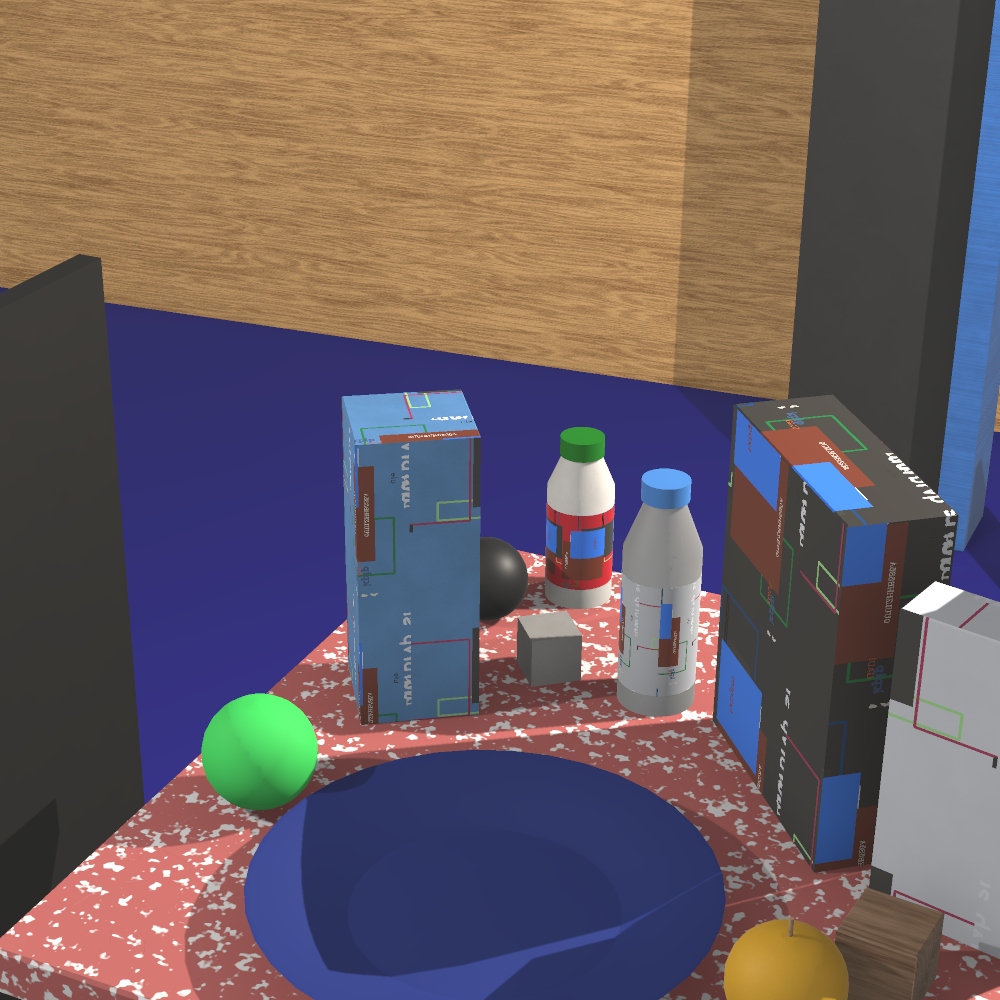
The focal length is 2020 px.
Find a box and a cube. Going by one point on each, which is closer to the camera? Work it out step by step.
Box: pixel (818, 612), depth ≈ 107.2 cm
Cube: pixel (549, 648), depth ≈ 128.5 cm
Comparison: 107.2 < 128.5
Answer: box
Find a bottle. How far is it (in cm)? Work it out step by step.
Position in the image: (580, 522)
Edges: (577, 608), (583, 427)
Span in pixels = sqrt((583 - 577)^2 + (608 - 427)^2) = 181 px
True span ≈ 12.6 cm
Distance = focal length * true span / span in pixels = 2020 * 12.6 / 181 = 140.6 cm
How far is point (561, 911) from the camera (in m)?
1.079
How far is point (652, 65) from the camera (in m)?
3.492
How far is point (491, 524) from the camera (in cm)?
320.4
